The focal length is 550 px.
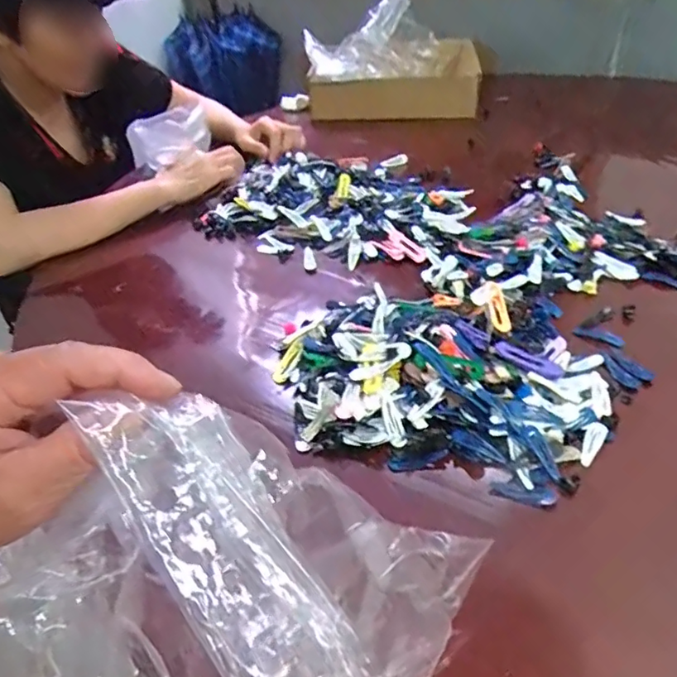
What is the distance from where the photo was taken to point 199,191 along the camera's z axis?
849 mm

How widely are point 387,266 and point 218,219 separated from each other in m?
0.257

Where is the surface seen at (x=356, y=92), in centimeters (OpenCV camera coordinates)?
(3.6, -50.4, 113.3)

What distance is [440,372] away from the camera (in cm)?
45.9

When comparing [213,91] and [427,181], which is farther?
[213,91]

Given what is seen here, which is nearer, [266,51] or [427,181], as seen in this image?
[427,181]

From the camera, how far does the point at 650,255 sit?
0.638 m

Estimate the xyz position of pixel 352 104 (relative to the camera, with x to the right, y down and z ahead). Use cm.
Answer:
(3.0, -47.7, 112.9)

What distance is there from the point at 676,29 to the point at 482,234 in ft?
3.357

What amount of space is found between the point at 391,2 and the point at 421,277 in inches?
29.80

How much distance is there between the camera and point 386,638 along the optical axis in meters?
0.223

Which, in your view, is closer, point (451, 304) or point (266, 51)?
point (451, 304)

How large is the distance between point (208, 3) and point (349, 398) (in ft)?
6.218

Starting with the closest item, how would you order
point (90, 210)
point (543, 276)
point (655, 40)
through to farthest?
point (543, 276), point (90, 210), point (655, 40)

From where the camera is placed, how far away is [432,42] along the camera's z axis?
1.222m

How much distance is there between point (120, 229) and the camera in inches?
31.65

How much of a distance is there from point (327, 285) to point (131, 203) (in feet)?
1.146

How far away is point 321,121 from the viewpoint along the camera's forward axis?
44.27 inches

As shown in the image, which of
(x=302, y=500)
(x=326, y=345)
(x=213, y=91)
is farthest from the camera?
(x=213, y=91)

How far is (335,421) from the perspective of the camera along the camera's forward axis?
1.497 ft

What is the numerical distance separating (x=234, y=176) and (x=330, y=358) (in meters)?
0.460

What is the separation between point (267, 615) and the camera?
0.612 ft

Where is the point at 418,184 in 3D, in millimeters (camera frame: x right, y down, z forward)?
(118, -227, 820)
